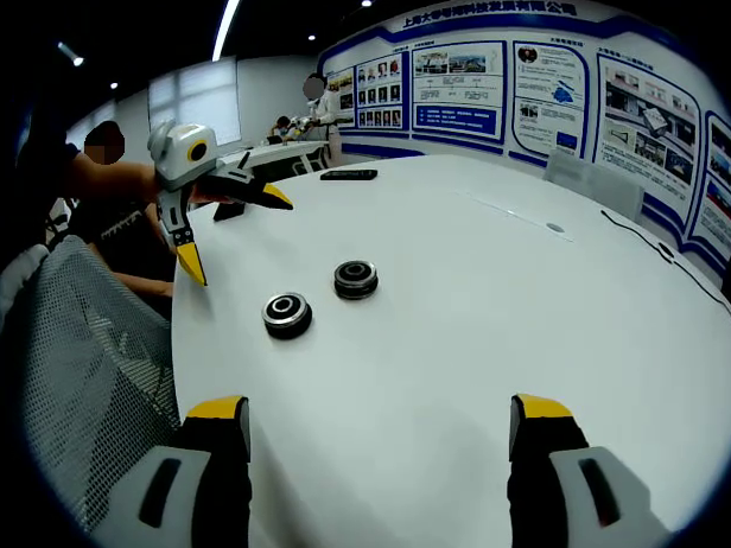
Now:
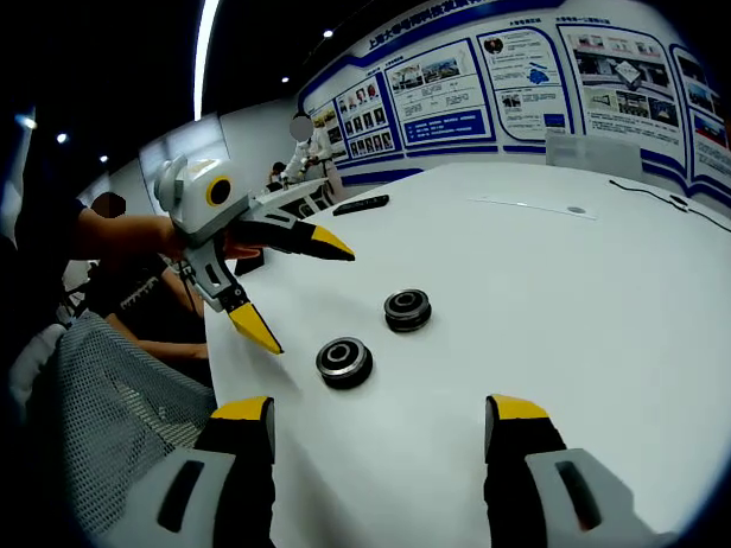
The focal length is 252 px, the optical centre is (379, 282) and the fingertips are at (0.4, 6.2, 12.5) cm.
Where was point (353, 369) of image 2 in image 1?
[292, 321]
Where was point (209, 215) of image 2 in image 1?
[186, 168]
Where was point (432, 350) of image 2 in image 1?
[372, 321]
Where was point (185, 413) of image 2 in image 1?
[142, 339]
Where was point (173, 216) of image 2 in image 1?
[158, 165]
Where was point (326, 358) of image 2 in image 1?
[271, 308]
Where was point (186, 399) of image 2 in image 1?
[146, 327]
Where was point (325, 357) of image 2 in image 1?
[270, 307]
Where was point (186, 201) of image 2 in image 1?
[171, 154]
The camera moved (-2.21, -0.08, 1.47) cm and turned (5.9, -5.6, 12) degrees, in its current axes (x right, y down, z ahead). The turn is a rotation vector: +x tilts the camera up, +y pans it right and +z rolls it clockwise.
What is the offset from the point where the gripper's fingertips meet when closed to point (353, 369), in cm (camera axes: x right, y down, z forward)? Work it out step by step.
In image 1: (292, 321)
Lens distortion: too large to triangulate
Depth ≈ 17.5 cm
Right of the camera ≈ -1.9 cm
Down from the camera ≈ 6.3 cm
Offset = (right, down, depth) − fingertips = (-1.9, 6.3, 17.5) − (0.4, 6.2, 12.5) = (-2.3, 0.1, 5.0) cm
If I closed now, would that point be between the fingertips? no
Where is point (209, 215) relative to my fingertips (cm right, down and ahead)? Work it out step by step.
In image 1: (186, 168)
Lens distortion: too large to triangulate
Depth ≈ 17.2 cm
Right of the camera ≈ -14.4 cm
Down from the camera ≈ -5.7 cm
Offset = (right, down, depth) − fingertips = (-14.4, -5.7, 17.2) − (0.4, 6.2, 12.5) = (-14.8, -11.9, 4.7) cm
If I closed now, would that point be between the fingertips? no
